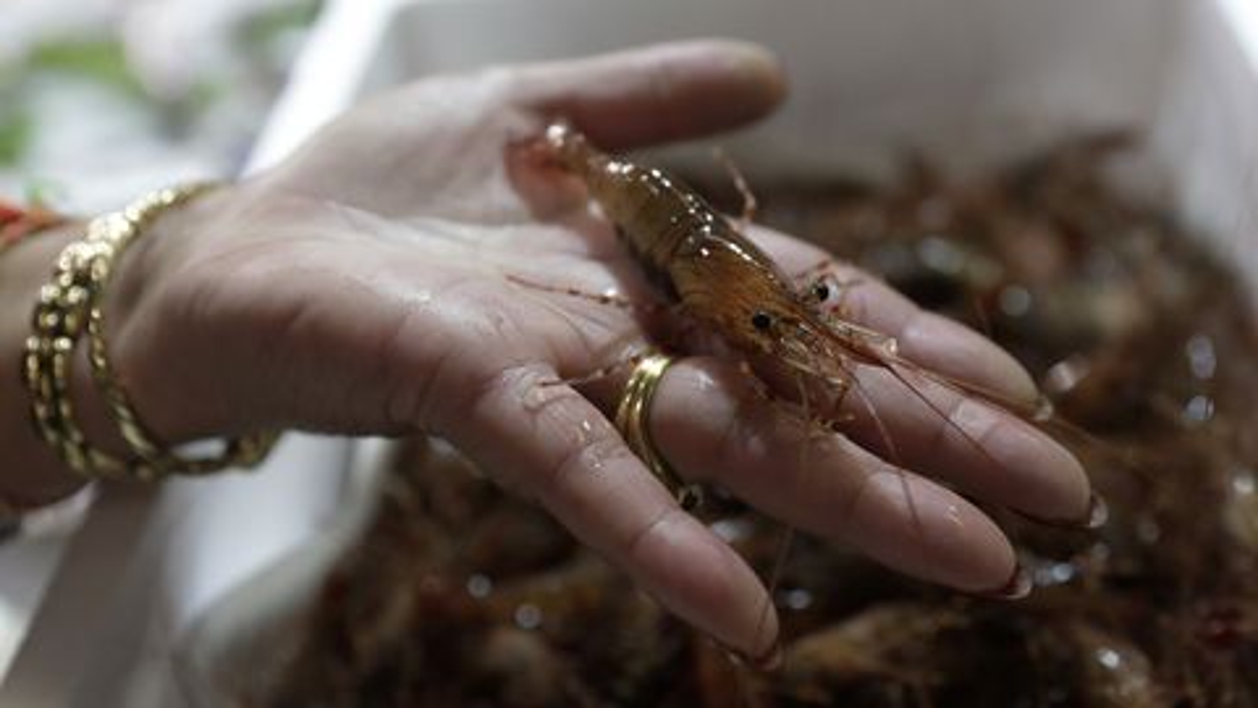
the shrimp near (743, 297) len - 93 millimetres
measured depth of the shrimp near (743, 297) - 375 millimetres
